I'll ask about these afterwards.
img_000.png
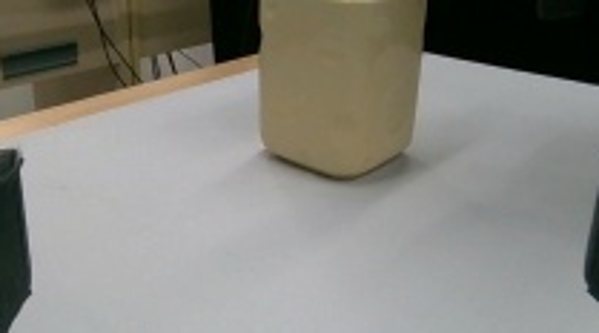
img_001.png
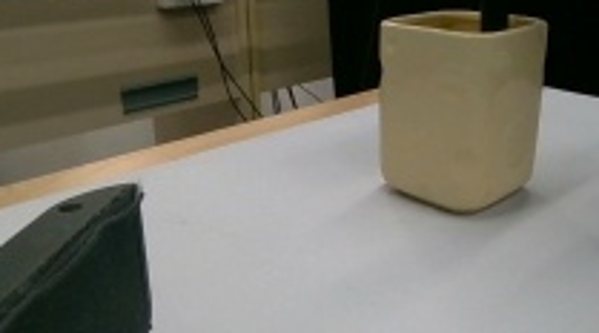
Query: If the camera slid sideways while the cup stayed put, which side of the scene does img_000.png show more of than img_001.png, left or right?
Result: right
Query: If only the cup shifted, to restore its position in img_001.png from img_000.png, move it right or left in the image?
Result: right
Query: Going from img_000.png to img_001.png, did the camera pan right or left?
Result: left
